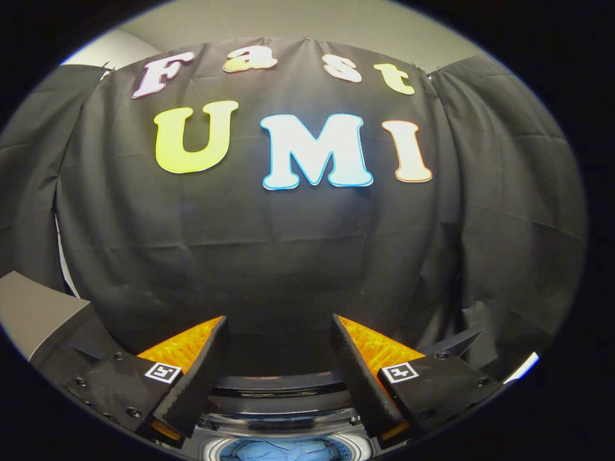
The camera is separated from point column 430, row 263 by 28.6 inches.
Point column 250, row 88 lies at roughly 22.5 inches from the camera.
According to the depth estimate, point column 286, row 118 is 23.4 inches from the camera.
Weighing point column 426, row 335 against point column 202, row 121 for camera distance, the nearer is point column 202, row 121.
